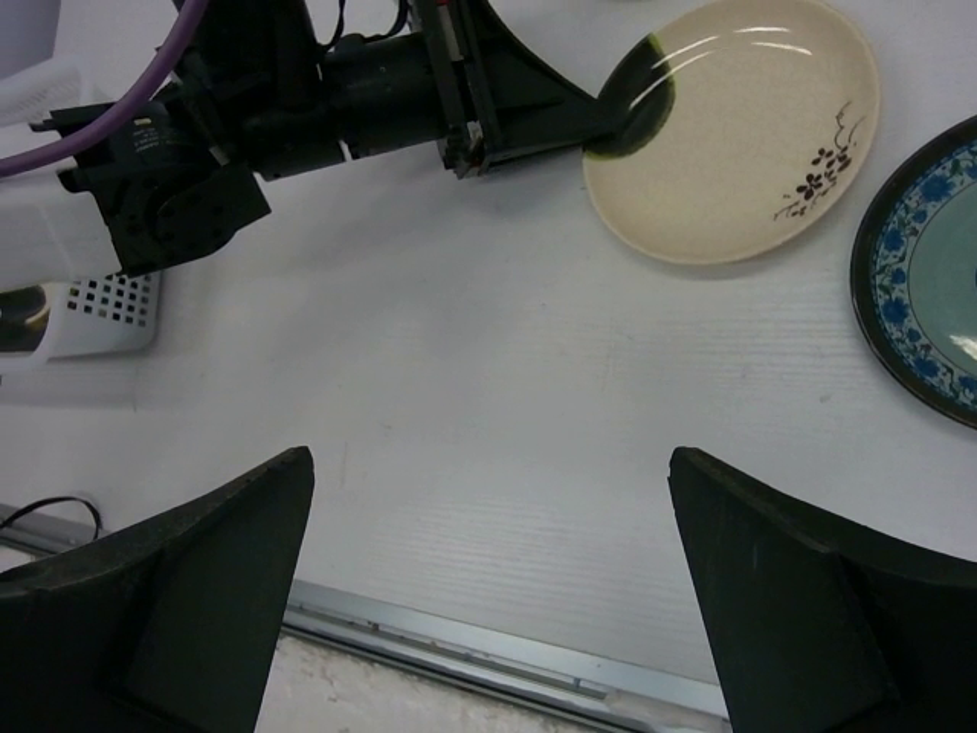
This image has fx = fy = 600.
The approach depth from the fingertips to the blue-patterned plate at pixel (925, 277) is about 13.1 cm.
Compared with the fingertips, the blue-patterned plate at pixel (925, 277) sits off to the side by 20.2 cm to the right.
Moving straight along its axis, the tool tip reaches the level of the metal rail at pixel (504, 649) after 3.1 cm.
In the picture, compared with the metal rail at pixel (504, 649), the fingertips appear higher.
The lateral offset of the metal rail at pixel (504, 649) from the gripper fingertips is 0.7 cm to the right.
